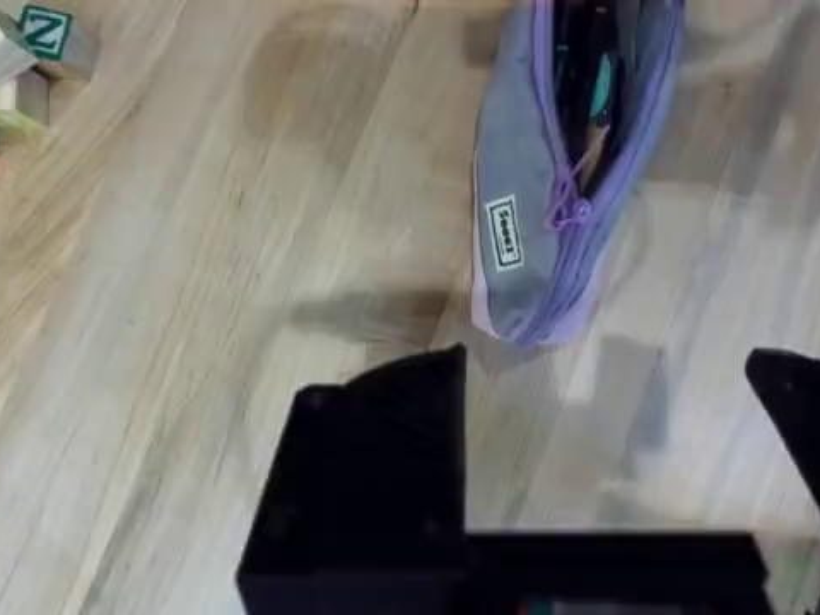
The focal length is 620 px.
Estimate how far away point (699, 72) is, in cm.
41.0
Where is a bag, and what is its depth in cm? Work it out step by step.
Location: (544, 228)
Endpoints: (478, 137), (634, 181)
Size in the image = sqrt((634 - 478)**2 + (181 - 137)**2) = 162 px
Physical size ~ 9.0 cm
Depth = focal length * physical size / size in the image = 620 * 9.0 / 162 = 34.4 cm
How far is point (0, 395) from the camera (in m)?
0.38
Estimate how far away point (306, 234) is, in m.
0.40
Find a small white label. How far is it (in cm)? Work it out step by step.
Location: (501, 207)
Endpoints: (499, 199), (511, 269)
Size in the image = sqrt((511 - 499)**2 + (269 - 199)**2) = 71 px
Physical size ~ 4.0 cm
Depth = focal length * physical size / size in the image = 620 * 4.0 / 71 = 34.9 cm
